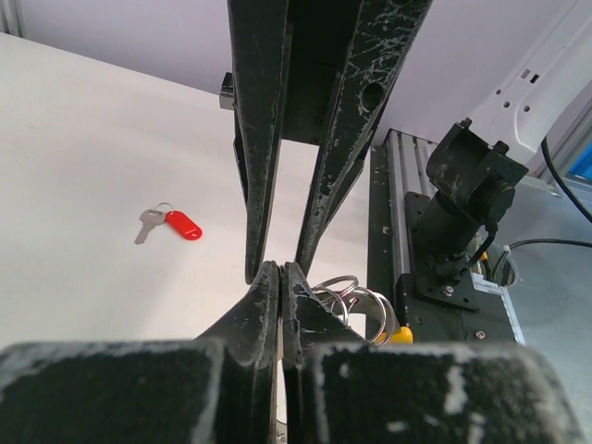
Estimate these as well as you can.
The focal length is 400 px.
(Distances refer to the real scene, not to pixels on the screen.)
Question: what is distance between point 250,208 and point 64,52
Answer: ~71.6 cm.

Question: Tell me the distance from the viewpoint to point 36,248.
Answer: ~35.7 cm.

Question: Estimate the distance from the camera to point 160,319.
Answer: ~33.3 cm.

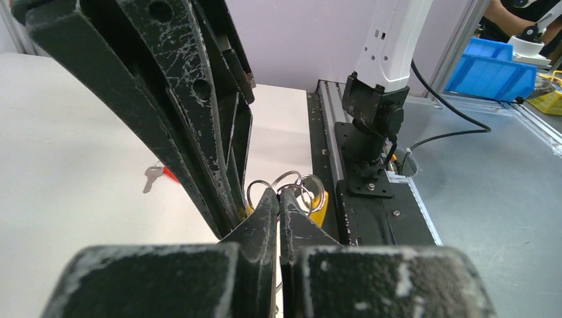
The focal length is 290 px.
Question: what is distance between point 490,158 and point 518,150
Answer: ~10.0 cm.

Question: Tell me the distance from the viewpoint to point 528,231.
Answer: ~41.9 cm.

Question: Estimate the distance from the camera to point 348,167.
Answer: ~46.9 cm.

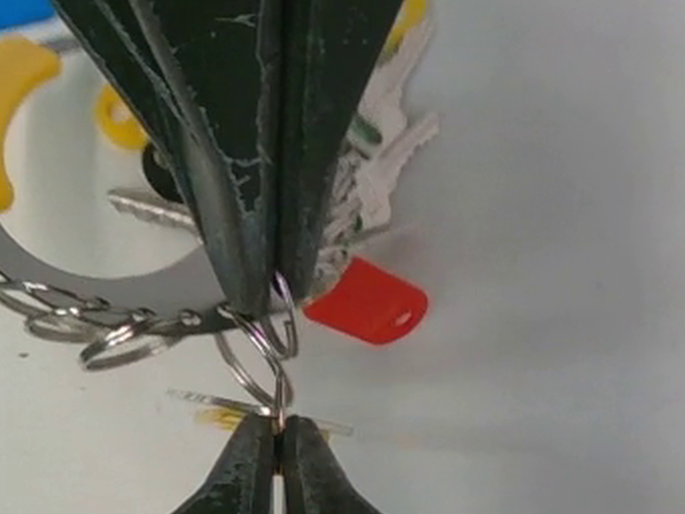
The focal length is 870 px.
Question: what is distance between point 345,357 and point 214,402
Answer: ~4.3 cm.

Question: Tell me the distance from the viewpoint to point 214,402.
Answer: ~23.4 cm.

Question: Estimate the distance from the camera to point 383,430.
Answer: ~25.3 cm.

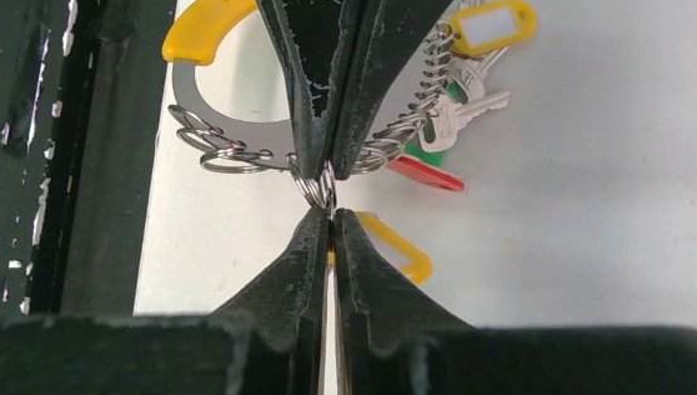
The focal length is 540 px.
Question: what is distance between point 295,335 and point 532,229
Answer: ~20.8 cm.

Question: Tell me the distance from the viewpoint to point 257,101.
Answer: ~23.5 cm.

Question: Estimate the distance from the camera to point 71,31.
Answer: ~22.2 cm.

